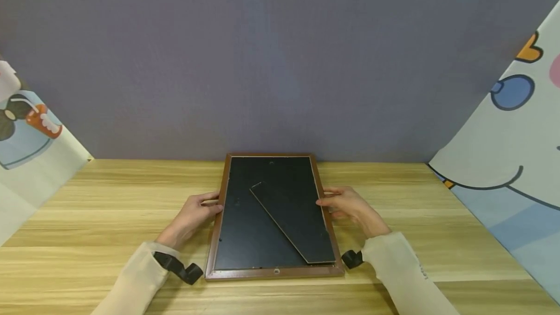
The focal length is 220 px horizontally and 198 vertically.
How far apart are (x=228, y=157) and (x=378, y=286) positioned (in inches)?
17.49

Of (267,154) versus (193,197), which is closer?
(193,197)

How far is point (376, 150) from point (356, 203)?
0.901ft

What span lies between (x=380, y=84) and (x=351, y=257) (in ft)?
1.236

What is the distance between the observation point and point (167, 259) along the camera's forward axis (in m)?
0.329

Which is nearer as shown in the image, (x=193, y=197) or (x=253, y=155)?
(x=193, y=197)

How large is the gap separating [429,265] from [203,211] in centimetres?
44.3

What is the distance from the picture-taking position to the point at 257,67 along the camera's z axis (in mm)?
413

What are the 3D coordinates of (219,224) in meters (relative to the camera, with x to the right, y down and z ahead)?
(-0.120, 0.146, 0.427)

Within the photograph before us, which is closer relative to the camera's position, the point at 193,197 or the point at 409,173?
the point at 193,197

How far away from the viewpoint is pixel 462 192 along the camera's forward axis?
56.3 centimetres

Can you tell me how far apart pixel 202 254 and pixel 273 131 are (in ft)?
1.083

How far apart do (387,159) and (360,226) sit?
0.337 meters

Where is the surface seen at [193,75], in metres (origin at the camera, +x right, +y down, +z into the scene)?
(-0.172, -0.180, 0.424)

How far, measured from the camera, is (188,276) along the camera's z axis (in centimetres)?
33.6

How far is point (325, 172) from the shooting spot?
0.607 m

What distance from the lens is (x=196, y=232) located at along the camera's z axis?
446mm

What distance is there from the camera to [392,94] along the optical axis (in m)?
0.472

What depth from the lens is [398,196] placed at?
57.1cm

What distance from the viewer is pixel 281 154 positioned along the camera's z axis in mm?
590

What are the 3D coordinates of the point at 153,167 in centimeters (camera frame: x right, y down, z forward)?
(-35.1, 3.2, 59.7)
